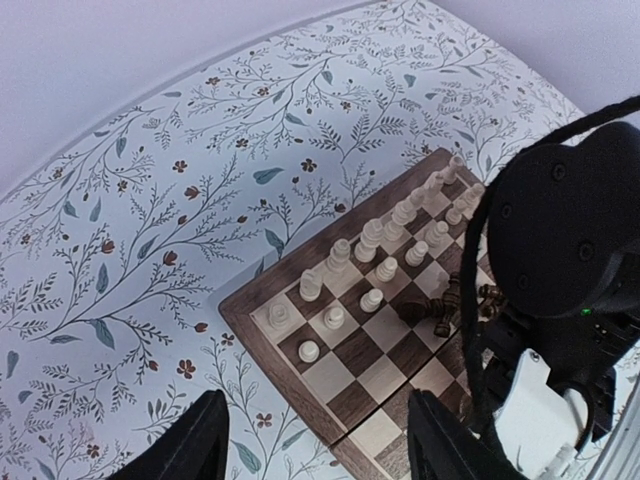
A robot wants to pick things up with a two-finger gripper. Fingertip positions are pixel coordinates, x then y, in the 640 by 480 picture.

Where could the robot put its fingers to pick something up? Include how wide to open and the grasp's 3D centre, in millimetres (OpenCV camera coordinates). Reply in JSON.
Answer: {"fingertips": [[258, 318], [300, 321]], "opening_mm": 33, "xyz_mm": [-29, 66, 258]}

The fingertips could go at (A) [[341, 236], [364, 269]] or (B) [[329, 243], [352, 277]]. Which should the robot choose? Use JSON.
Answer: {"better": "B", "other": "slips"}

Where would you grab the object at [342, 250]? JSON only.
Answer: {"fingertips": [[326, 240], [354, 280]]}

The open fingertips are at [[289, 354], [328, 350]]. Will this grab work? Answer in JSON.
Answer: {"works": true}

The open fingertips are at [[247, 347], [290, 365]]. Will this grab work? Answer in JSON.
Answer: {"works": false, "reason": "misses"}

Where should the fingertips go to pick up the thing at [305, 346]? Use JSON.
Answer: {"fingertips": [[286, 345], [331, 359]]}

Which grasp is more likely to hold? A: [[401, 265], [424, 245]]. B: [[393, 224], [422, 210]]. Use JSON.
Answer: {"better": "A", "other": "misses"}

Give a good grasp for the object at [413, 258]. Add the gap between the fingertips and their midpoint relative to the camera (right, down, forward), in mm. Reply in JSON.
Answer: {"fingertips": [[399, 269], [433, 252]], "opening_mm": 38, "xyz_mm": [86, 22, 286]}

